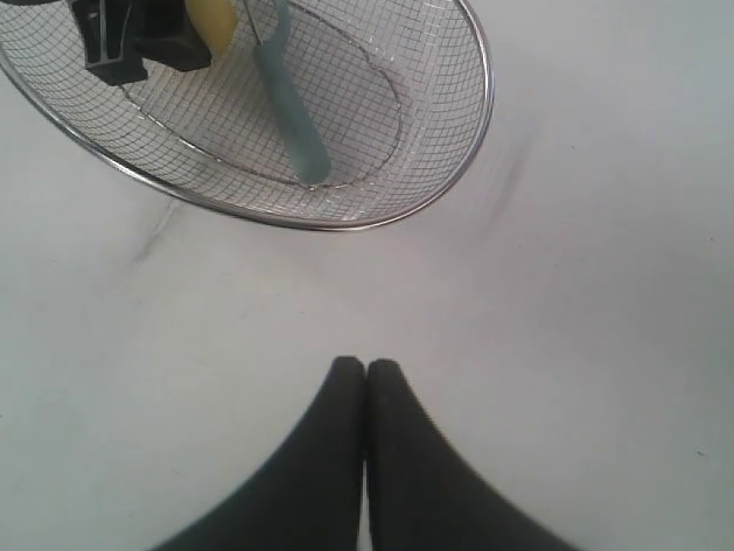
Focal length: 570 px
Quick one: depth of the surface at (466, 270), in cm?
38.9cm
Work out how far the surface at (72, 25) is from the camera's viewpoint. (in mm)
377mm
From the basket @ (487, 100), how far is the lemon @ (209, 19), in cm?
17.0cm
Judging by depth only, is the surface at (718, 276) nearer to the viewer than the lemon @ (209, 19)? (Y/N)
N
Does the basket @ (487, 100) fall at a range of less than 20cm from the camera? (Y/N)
N
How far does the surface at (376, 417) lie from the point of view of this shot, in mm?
93mm
